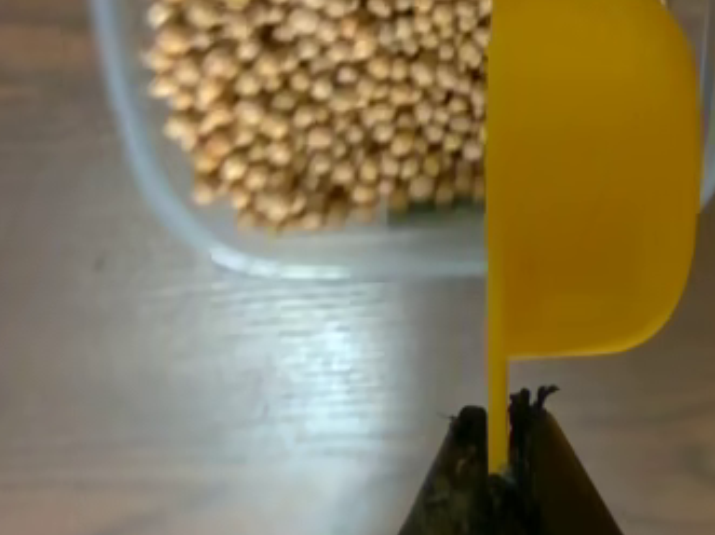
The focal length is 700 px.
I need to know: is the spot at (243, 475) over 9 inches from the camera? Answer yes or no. Yes.
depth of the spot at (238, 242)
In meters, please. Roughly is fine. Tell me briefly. Seen from the camera, the spot at (238, 242) lies at a depth of 0.20 meters.
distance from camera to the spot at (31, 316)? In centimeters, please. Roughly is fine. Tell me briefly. Seen from the camera, the spot at (31, 316) lies at a depth of 30 centimeters.
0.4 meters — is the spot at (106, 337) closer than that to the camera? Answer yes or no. Yes.
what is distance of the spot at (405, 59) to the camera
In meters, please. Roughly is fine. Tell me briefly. Measured from the camera, the spot at (405, 59) is 0.20 meters away.
